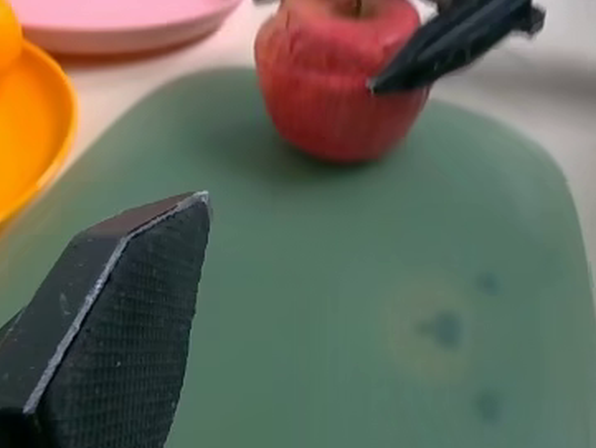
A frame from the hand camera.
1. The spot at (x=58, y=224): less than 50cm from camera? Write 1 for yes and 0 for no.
1
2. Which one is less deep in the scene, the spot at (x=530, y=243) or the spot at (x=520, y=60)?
The spot at (x=530, y=243).
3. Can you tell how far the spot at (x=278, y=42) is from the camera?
25.7cm.
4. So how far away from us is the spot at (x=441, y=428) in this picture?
19.7cm.
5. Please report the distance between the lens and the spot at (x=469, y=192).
28.4cm.
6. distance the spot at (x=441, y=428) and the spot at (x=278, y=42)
15.5cm.
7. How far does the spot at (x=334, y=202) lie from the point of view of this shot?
27.0cm.
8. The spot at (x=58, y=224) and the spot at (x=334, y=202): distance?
10.4cm.
